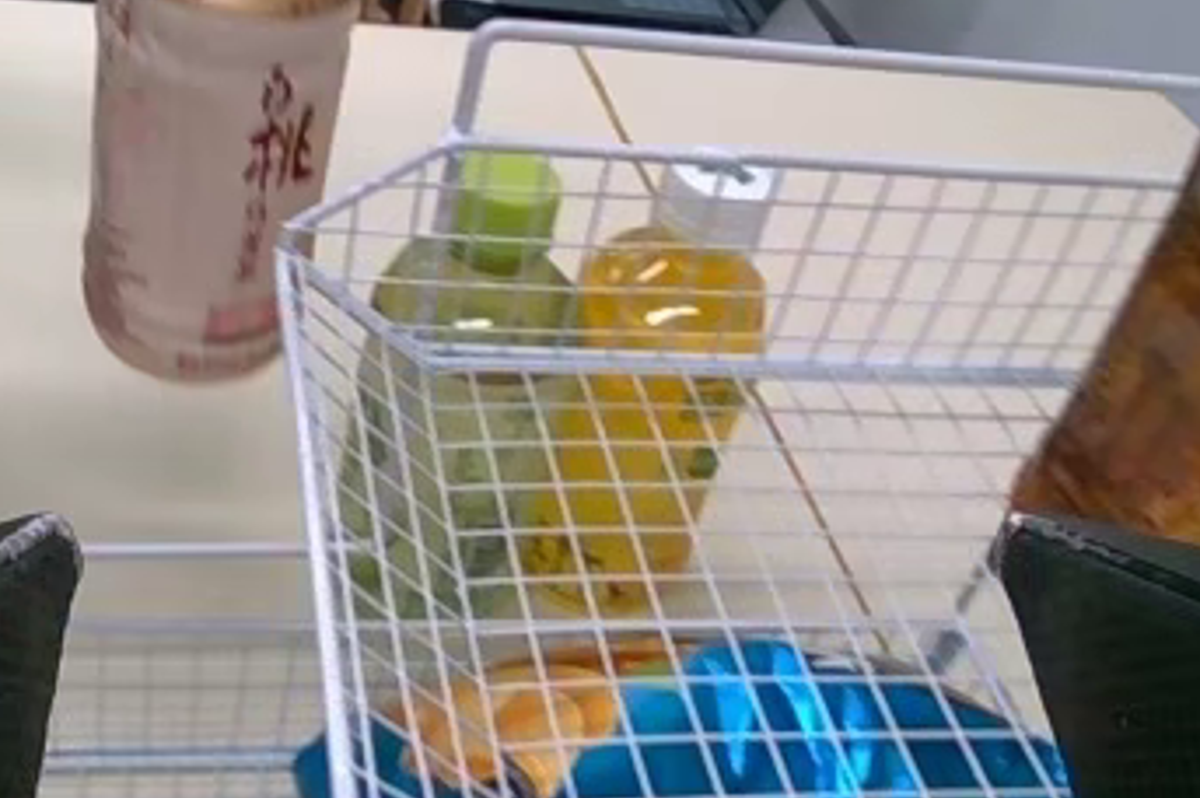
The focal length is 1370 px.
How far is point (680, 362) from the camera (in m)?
0.32
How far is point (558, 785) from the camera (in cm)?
27.3
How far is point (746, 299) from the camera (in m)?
0.37
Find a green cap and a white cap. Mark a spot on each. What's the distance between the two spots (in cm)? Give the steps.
Green cap: pixel (502, 204), depth ≈ 34.0 cm
White cap: pixel (711, 204), depth ≈ 35.7 cm
Difference across the image ≈ 5.6 cm
Depth difference = 35.7 - 34.0 = 1.7 cm
Total distance = sqrt(difference across the image^2 + depth difference^2) = sqrt(5.6^2 + 1.7^2) = 5.9 cm
